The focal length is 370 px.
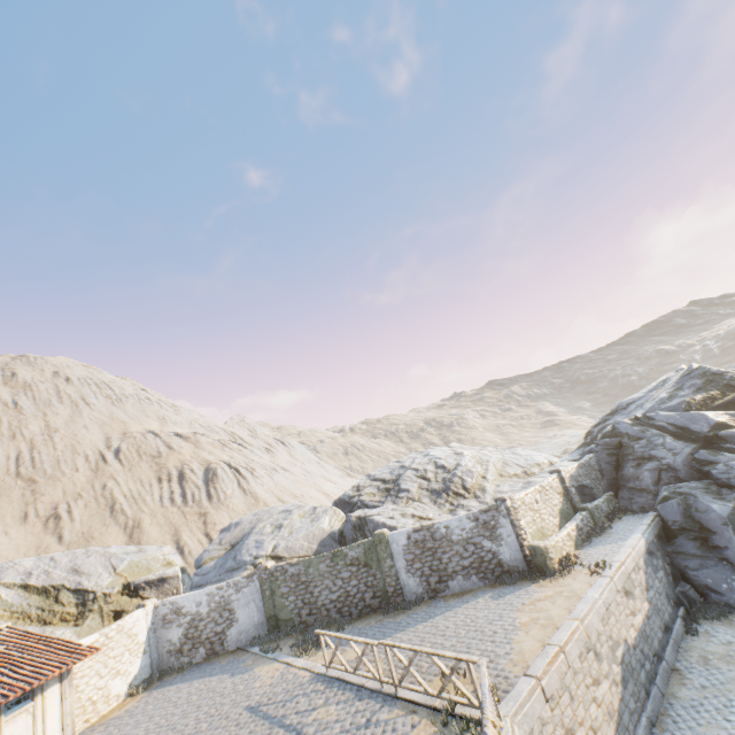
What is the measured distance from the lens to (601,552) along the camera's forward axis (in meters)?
15.5

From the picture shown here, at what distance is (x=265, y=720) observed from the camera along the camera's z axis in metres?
10.7

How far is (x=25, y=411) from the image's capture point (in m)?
55.4

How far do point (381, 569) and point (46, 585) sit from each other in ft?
56.2

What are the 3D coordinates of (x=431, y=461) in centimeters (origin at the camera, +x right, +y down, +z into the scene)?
(501, 736, 2891)

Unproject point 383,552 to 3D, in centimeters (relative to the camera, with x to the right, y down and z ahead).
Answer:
(72, 860, 1705)

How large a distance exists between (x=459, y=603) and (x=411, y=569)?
2600 millimetres

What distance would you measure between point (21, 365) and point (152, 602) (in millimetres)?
74882

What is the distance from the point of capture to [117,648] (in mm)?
16062

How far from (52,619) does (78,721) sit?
19.1ft

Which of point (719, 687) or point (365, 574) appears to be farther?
point (365, 574)

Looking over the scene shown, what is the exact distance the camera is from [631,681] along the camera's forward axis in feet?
36.3

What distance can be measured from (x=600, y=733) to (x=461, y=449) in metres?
22.6

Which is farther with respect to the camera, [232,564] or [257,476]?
[257,476]

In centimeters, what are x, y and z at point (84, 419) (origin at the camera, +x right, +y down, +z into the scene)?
(-4564, 842, 5925)

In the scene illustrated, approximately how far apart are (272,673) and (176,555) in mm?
14629

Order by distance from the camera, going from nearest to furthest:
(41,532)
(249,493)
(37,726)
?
(37,726) → (41,532) → (249,493)

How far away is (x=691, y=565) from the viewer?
1588 cm

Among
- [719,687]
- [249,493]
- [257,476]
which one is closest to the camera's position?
[719,687]

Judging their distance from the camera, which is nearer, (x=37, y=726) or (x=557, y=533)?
(x=37, y=726)

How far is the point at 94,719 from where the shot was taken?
14359 millimetres

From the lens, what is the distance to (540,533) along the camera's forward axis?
56.0 feet

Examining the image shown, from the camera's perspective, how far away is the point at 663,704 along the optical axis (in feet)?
37.1
